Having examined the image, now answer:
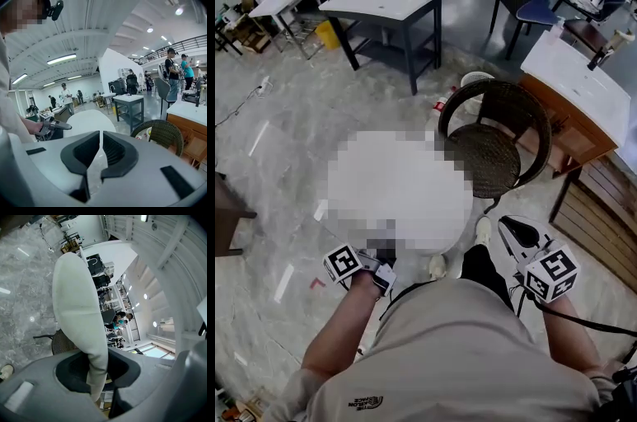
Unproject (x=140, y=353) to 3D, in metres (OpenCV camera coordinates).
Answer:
(3.004, 2.784, 4.248)

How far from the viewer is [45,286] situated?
0.810 metres

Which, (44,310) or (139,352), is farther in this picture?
(139,352)

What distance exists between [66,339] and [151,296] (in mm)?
7963

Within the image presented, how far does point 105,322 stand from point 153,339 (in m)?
6.250

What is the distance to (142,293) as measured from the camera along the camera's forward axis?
603.4 cm

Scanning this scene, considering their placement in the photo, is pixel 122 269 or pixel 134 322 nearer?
pixel 122 269

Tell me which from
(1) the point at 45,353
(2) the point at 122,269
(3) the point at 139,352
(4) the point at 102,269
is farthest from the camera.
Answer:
(3) the point at 139,352

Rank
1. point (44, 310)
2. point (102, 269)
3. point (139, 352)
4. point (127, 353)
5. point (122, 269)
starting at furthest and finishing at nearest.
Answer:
point (139, 352) > point (122, 269) > point (102, 269) > point (44, 310) > point (127, 353)

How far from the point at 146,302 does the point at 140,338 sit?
3964mm

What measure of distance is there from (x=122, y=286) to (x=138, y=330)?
18.015 feet

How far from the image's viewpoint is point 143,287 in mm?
5944

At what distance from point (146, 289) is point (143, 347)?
19.968ft

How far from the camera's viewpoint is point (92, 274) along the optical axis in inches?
80.09

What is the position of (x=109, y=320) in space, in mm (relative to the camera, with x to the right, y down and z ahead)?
(134, 51, 1391)

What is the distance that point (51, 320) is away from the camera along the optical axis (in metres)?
0.889

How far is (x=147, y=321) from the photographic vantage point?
591.6 centimetres

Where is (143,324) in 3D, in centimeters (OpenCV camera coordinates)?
(429.9, 67.4, 604.2)

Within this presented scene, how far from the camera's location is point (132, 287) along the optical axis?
241.00 inches

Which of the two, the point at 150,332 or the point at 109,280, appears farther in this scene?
the point at 150,332

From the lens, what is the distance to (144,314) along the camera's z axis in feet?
19.873

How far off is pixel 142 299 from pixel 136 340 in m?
4.469

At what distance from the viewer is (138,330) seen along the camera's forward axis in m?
6.071
